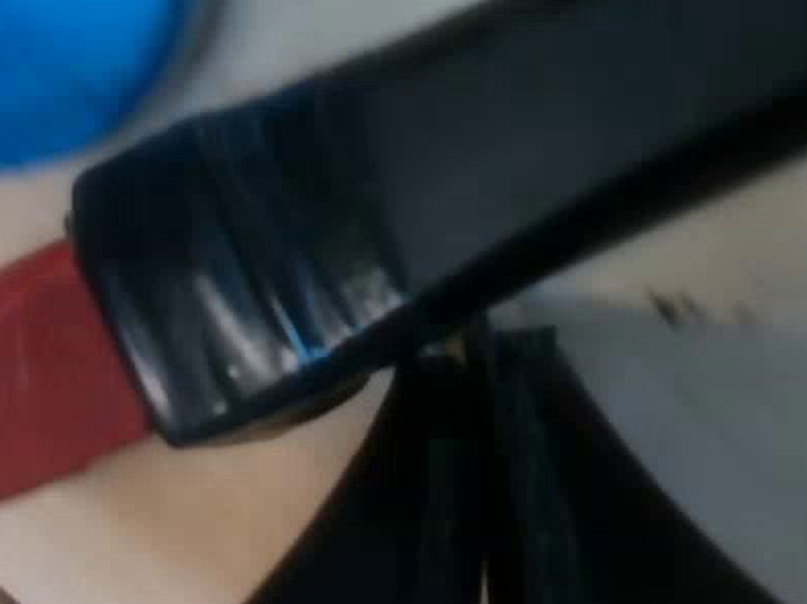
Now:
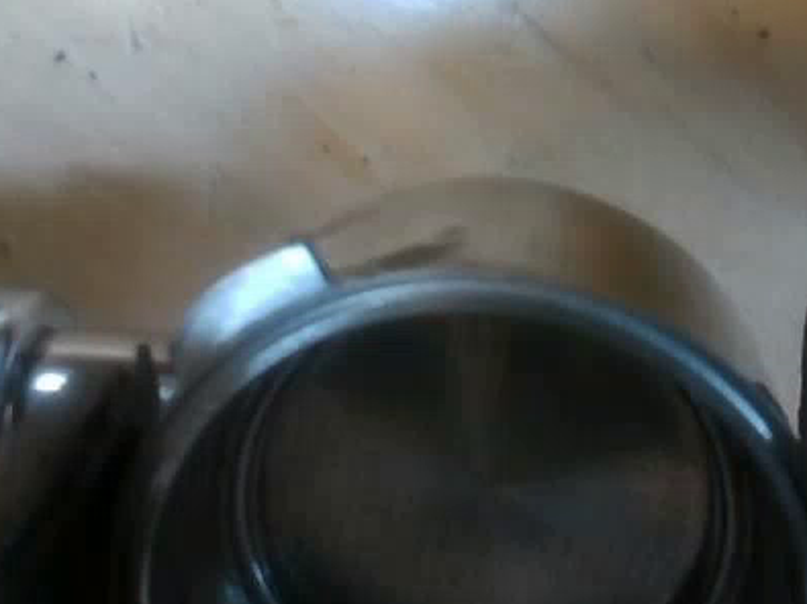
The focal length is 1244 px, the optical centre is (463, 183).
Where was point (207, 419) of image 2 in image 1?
out of view
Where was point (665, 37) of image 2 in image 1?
out of view
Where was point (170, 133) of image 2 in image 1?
out of view
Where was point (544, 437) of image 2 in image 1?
out of view
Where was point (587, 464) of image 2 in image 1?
out of view
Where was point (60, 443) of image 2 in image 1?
on the gripper
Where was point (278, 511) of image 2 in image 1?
out of view
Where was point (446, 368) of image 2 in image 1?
out of view
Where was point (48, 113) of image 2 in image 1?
out of view
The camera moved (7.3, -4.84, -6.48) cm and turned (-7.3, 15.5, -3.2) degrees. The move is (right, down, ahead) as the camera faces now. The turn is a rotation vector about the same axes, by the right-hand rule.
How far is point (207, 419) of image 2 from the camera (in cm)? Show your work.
In image 1: out of view, so can't triangulate
Estimated depth ≈ 9.8 cm
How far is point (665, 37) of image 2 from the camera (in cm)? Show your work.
In image 1: out of view, so can't triangulate
Estimated depth ≈ 14.8 cm
